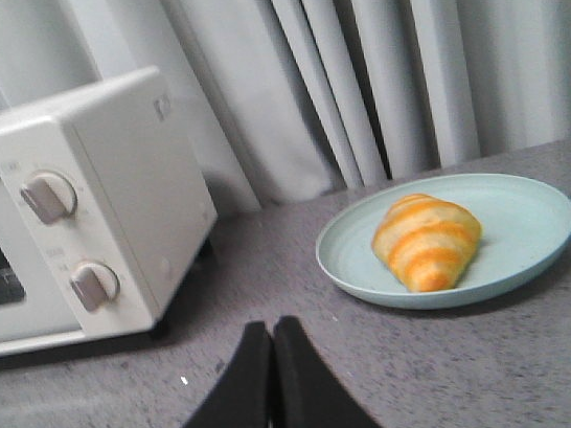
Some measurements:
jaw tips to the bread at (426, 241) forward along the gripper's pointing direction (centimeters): 24.8
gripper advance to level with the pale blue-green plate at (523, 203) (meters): 0.315
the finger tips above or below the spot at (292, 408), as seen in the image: above
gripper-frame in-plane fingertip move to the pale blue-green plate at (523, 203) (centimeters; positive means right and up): 21.6, -7.2
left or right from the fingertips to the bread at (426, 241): right
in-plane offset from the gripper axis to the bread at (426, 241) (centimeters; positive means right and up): 11.4, -7.8
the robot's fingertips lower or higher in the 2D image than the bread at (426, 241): lower
